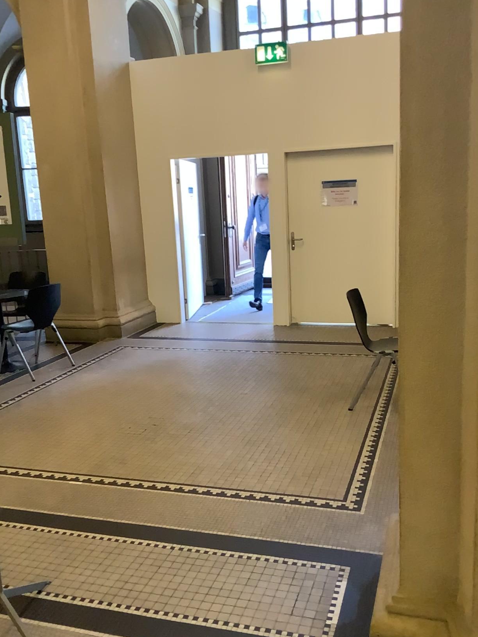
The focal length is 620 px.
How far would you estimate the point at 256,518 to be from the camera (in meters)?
3.00

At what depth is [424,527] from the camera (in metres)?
1.92

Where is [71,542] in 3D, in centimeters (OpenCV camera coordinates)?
(-77, 102, 288)

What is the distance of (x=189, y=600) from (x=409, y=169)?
1787 mm

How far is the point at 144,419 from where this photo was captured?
4.45 metres

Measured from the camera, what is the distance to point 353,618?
7.42 ft

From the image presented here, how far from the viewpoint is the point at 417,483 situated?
6.23 feet

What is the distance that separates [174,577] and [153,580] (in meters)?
0.08

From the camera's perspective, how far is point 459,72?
1.62 meters

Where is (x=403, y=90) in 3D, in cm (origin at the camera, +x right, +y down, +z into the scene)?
(45, -62, 169)

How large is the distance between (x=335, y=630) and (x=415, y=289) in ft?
4.13

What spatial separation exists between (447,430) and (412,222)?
2.04 feet

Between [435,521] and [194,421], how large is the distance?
2.63 metres

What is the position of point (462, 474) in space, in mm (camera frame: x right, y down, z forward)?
(644, 451, 1788)

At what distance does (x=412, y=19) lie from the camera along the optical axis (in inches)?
64.7

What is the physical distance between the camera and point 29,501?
3314mm

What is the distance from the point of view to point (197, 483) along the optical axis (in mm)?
3416

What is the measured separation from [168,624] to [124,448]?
1749 mm

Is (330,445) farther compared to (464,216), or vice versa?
(330,445)
